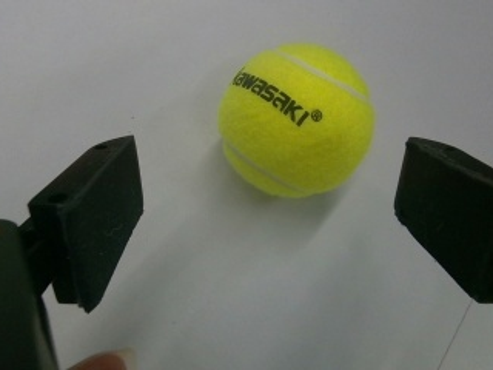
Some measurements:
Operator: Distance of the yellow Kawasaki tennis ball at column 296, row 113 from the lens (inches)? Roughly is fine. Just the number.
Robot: 5
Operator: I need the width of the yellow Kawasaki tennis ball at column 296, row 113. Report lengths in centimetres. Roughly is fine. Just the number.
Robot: 6
